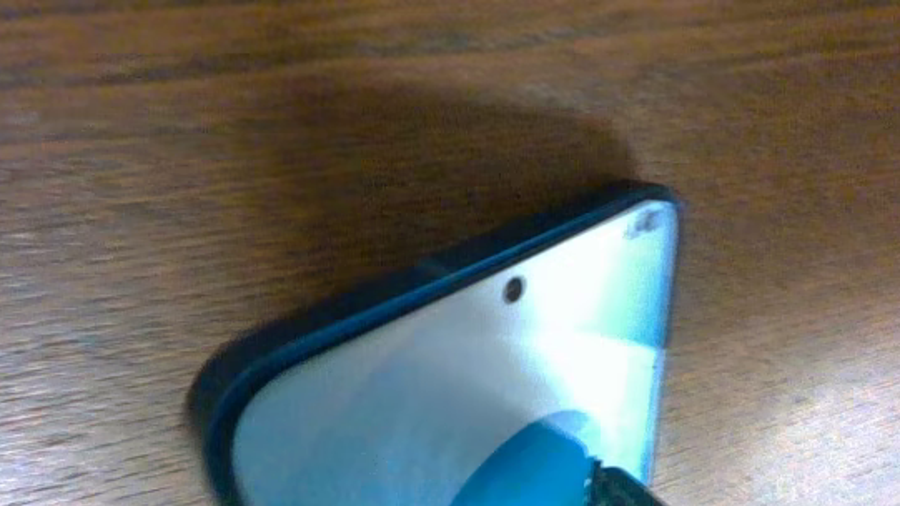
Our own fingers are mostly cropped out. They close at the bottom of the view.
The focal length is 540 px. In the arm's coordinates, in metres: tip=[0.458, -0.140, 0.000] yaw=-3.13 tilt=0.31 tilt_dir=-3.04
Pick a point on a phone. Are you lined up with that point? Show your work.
Phone: at (410, 415)
Where the gripper would land: (463, 491)
Gap right in the picture ≈ -0.011 m
Gap up in the picture ≈ 0.022 m
Picture right, in the arm's axes = (cos(yaw), sin(yaw)) = (cos(-3.13), sin(-3.13)) = (-1.000, -0.012)
Picture up, in the arm's axes = (-sin(yaw), cos(yaw)) = (0.012, -1.000)
Move = gap right · picture right + gap up · picture up = -0.011 · (-1.000, -0.012) + 0.022 · (0.012, -1.000) = (0.011, -0.022) m
Target = tip + move = (0.458, -0.140) + (0.011, -0.022) = (0.469, -0.162) m
Length of the move = √(0.011² + (-0.022)²) = 0.025 m
Lined up (within 0.02 m)? 0.025 ≥ 0.02, so no
